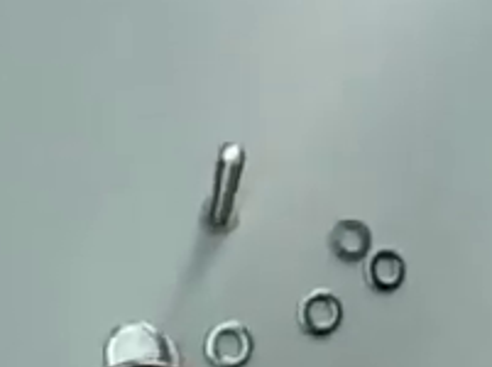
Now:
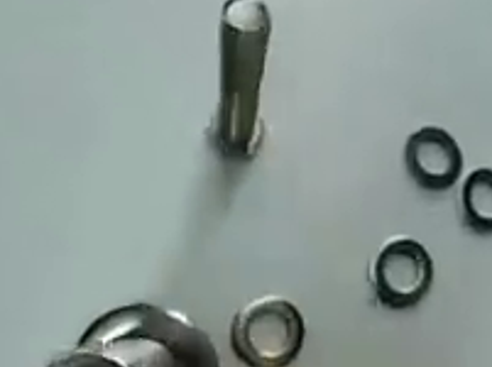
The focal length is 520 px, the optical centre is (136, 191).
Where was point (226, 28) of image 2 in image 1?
[220, 161]
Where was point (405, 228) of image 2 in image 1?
[326, 284]
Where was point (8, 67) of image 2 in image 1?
[60, 146]
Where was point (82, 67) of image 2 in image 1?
[114, 154]
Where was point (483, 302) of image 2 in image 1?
[381, 339]
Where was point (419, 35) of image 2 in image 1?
[356, 150]
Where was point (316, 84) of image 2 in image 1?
[276, 182]
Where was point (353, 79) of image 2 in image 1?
[303, 180]
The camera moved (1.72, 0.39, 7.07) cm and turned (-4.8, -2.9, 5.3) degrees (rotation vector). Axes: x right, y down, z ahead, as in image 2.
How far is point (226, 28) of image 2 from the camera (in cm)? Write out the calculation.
In image 1: (220, 161)
Lens distortion: too large to triangulate
Depth by eye: about 9.3 cm
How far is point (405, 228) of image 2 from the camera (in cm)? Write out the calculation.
In image 1: (326, 284)
Lens distortion: too large to triangulate
Depth by eye: about 13.5 cm
